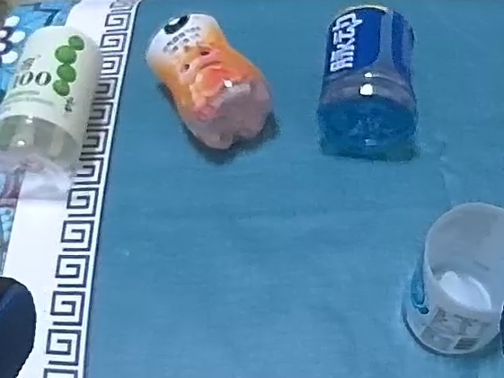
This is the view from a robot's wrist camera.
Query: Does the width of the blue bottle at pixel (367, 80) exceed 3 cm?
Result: yes
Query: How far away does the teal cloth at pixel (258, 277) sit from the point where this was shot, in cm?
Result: 31.6 cm
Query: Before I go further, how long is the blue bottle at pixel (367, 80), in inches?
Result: 4.1 in
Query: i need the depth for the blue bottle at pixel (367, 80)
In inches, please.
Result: 12.9 in
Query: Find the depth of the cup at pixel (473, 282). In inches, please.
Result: 11.7 in
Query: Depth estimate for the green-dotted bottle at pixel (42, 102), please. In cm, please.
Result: 32.4 cm
